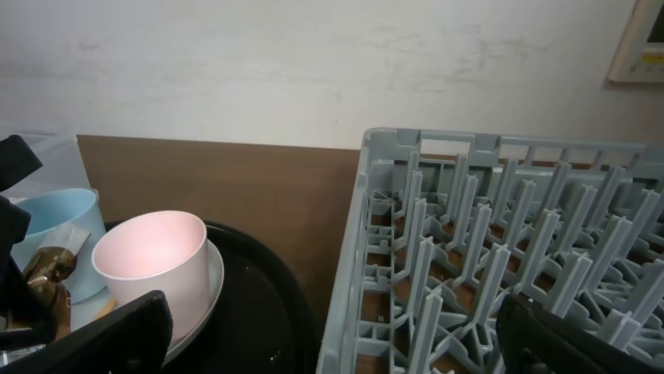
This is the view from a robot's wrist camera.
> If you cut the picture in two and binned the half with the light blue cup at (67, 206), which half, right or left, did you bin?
Left.
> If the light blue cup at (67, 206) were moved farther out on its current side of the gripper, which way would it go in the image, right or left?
Left.
